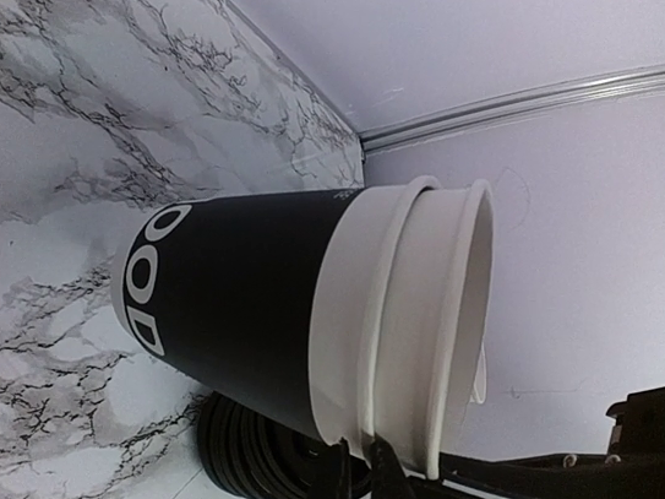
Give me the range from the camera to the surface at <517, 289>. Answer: 56.9cm
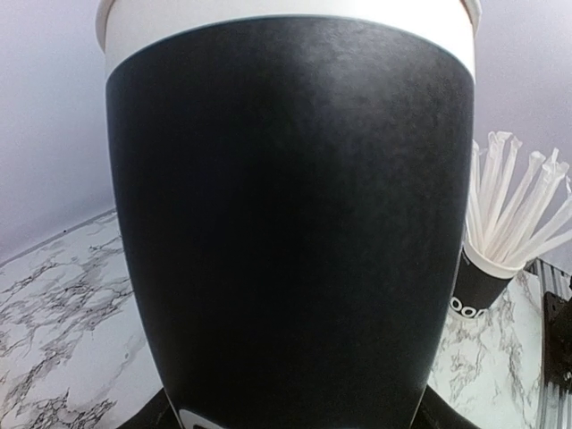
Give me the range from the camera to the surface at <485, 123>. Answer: 47.1cm
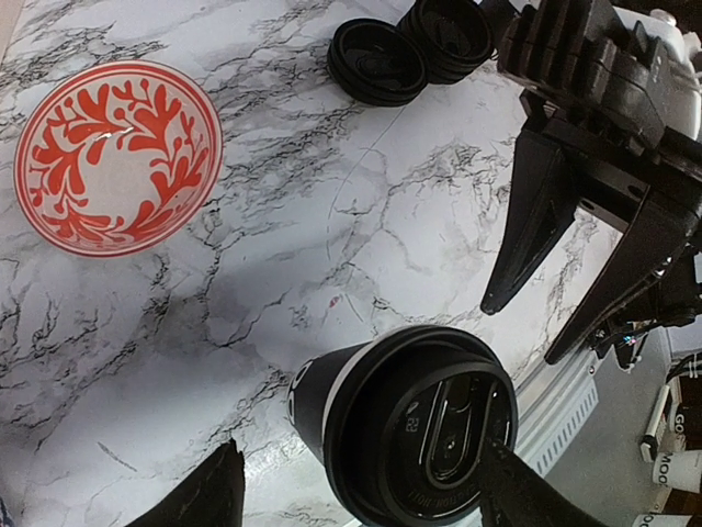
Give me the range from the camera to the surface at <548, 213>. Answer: 15.2cm
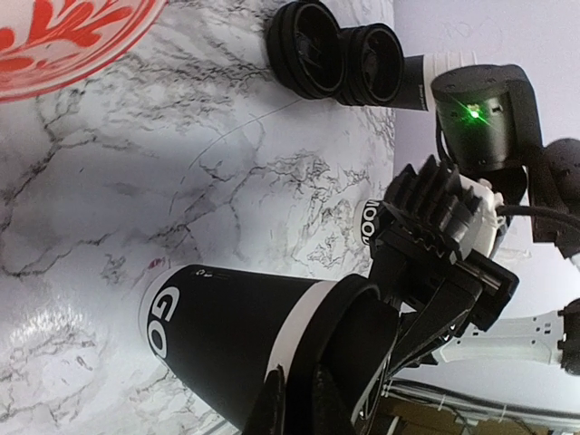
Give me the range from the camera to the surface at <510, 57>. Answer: 49.2cm
